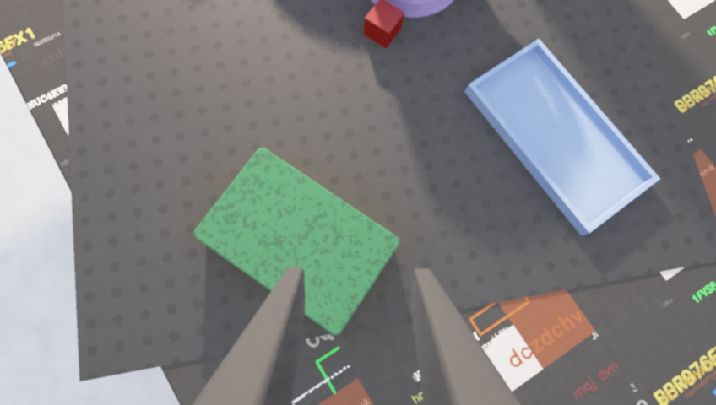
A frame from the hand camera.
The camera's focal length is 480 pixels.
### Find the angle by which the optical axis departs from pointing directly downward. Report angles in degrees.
14°

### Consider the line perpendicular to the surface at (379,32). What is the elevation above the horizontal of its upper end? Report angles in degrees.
1°

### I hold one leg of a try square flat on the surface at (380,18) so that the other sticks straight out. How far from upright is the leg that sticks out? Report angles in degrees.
0°

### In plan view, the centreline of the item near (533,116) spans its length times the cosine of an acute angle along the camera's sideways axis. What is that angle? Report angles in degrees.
55°

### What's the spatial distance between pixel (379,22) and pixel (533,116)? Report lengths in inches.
5in

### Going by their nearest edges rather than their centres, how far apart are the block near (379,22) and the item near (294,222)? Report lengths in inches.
5in

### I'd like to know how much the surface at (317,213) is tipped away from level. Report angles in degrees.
0°

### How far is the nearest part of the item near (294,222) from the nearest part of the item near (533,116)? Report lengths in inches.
5in

